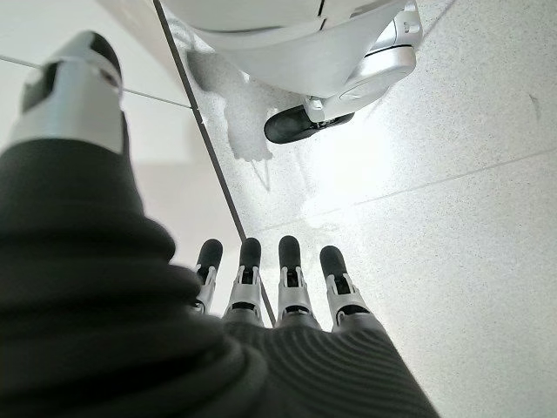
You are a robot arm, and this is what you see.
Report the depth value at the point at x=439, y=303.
557 millimetres.

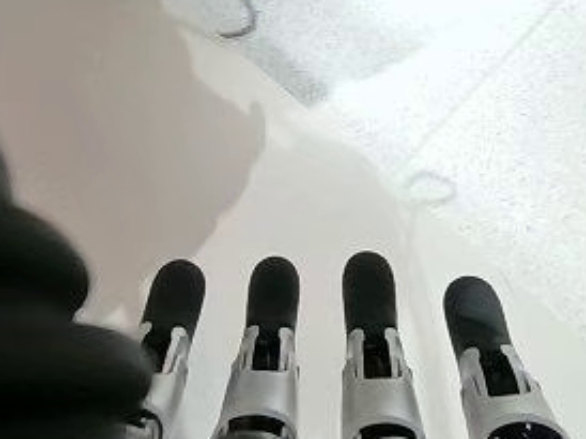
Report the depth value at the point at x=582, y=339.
657 millimetres.

